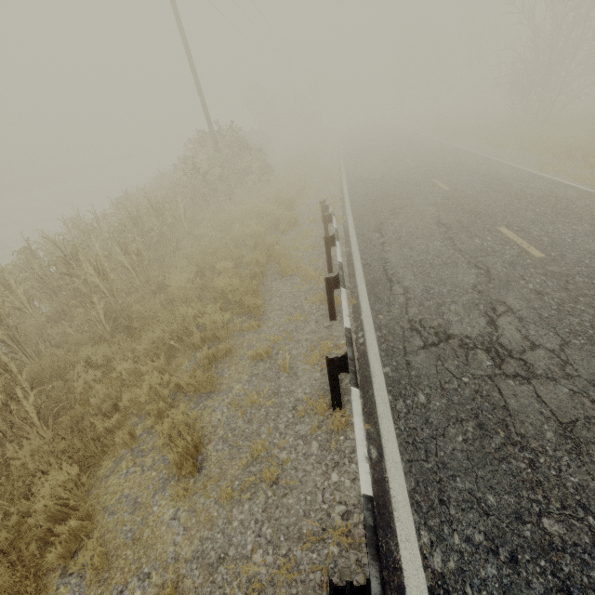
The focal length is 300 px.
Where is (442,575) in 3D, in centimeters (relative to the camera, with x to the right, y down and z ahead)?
(119, 227, 243)

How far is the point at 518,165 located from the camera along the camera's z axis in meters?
13.3

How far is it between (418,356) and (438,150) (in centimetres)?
1839

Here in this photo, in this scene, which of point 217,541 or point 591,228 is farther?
point 591,228

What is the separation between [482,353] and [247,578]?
387 cm

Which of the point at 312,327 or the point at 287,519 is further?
the point at 312,327

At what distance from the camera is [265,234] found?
10750 millimetres

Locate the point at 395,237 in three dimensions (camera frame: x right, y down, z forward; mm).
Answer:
(2694, -1647, 8172)

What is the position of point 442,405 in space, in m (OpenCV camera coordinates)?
(1.80, 1.34, 3.68)

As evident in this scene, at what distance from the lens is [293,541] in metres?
2.92

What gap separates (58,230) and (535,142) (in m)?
28.1

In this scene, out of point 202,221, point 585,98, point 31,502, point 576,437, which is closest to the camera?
point 576,437

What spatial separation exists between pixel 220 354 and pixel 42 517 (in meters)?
2.86

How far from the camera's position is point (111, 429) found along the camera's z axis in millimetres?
4504

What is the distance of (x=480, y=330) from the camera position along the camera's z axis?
182 inches

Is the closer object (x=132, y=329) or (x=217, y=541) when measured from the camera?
(x=217, y=541)

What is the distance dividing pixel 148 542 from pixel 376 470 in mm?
2515

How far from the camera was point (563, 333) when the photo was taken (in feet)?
14.0

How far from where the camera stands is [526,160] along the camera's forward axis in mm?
13898

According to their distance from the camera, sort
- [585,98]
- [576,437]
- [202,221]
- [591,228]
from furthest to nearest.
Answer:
[585,98]
[202,221]
[591,228]
[576,437]

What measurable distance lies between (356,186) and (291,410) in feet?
39.9

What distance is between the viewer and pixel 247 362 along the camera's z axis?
17.1 feet

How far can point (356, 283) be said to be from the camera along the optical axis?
6.61 m
